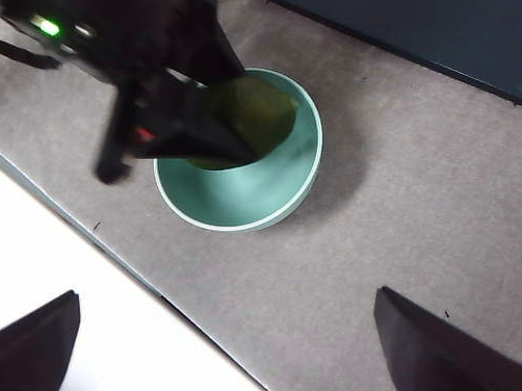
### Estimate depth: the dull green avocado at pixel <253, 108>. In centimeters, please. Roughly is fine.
28 cm from the camera.

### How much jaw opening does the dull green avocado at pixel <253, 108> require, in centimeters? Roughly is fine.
Roughly 5 cm.

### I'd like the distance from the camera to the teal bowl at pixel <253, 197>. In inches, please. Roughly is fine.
Close to 14 in.

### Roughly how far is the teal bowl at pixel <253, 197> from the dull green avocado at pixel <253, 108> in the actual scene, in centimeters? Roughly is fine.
About 9 cm, straight-line.

